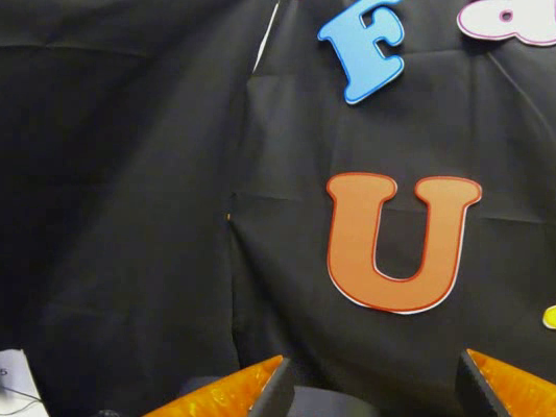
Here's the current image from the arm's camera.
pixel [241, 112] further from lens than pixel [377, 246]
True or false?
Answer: True.
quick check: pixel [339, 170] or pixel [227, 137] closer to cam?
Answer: pixel [339, 170]
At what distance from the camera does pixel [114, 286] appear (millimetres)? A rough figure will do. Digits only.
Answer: 731
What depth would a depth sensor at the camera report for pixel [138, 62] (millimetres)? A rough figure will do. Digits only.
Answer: 708
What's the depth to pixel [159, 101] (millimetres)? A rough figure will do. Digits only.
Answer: 767
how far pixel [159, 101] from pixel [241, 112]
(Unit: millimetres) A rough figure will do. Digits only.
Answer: 240
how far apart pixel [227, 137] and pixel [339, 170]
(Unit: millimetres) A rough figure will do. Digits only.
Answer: 343
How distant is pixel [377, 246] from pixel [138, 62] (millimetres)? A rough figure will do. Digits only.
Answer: 758
